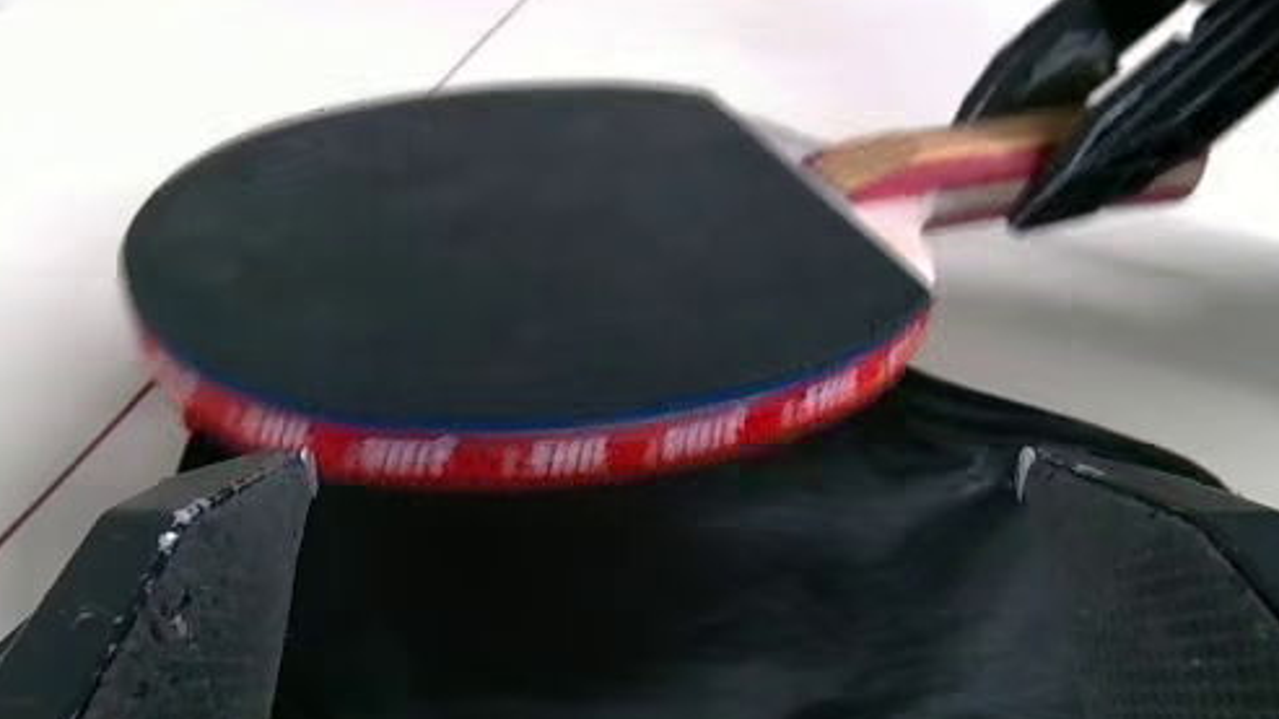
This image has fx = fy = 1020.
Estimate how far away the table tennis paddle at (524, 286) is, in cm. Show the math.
Physical span ≈ 14.2 cm
Edges: (128, 286), (924, 286)
Span in pixels = 924 − 128 = 796 px
Distance from the camera = focal length × physical span ÷ span in pixels = 1020 × 14.2 ÷ 796 = 18.2 cm
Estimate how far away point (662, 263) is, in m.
0.191
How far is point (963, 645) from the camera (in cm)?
21.7
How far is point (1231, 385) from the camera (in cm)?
29.9
